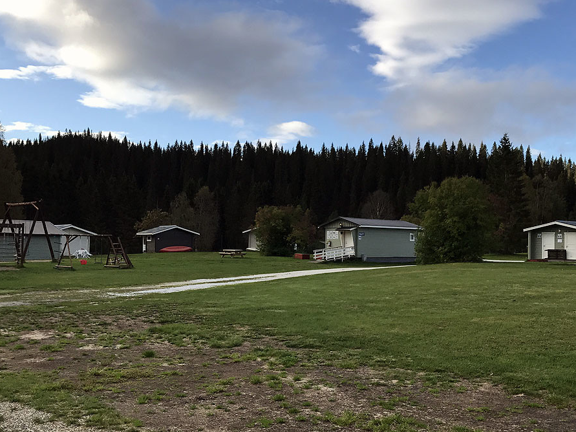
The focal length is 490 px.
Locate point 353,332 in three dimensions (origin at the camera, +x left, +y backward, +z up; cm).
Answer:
(-157, -1160, -277)

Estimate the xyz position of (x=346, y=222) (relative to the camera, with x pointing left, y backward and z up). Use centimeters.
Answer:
(-619, -5203, -67)

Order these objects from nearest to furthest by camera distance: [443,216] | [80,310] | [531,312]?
1. [531,312]
2. [80,310]
3. [443,216]

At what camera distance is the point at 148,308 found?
1624 cm

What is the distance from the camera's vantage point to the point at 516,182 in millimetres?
65987

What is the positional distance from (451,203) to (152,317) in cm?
2680

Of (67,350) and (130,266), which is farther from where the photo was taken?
(130,266)

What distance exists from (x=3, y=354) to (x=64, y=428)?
16.5ft

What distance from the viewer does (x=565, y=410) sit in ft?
20.9

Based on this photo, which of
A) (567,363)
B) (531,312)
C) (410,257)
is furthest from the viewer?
(410,257)

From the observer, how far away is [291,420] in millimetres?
6031

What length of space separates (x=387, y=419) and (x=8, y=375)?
6.12 m

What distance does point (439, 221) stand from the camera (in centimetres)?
3689

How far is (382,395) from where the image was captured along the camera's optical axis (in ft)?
23.1

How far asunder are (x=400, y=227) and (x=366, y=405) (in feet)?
158

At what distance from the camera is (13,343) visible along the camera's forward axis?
10923 mm

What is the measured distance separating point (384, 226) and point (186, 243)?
3063 cm

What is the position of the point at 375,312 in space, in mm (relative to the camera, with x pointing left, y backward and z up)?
(-2601, -14411, -2838)

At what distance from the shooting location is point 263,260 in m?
47.8

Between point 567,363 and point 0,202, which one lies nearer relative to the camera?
point 567,363

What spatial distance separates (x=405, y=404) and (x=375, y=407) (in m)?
0.46

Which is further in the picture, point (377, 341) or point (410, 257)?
point (410, 257)

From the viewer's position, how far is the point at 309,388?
7.41 meters
